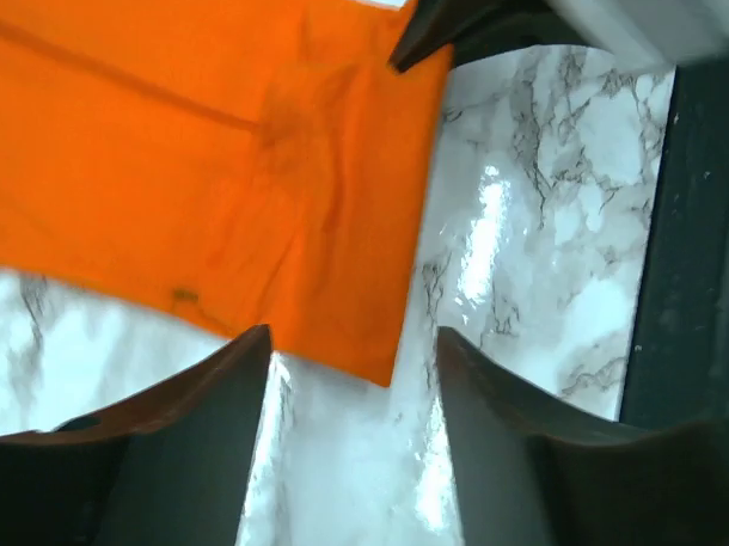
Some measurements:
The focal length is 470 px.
Q: Tell me the distance from the camera to the point at <319, 385>. Report lengths in inches.
A: 9.3 inches
Q: Tell me the distance from the camera to the point at <50, 194>. Report lengths in inches.
A: 9.3 inches
Q: Tell me the distance from the camera to the point at <96, 399>. Report lengths in inches.
A: 9.0 inches
